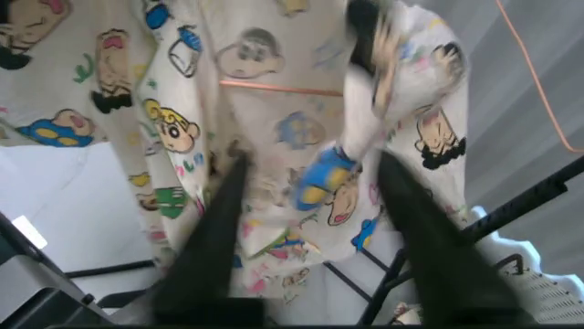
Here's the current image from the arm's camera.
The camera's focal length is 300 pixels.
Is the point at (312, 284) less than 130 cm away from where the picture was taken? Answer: Yes.
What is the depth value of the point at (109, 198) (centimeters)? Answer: 110.6
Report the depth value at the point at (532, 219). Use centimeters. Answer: 117.9
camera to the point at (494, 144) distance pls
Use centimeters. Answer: 109.3
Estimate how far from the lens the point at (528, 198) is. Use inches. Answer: 21.5
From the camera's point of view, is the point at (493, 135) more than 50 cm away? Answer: Yes.
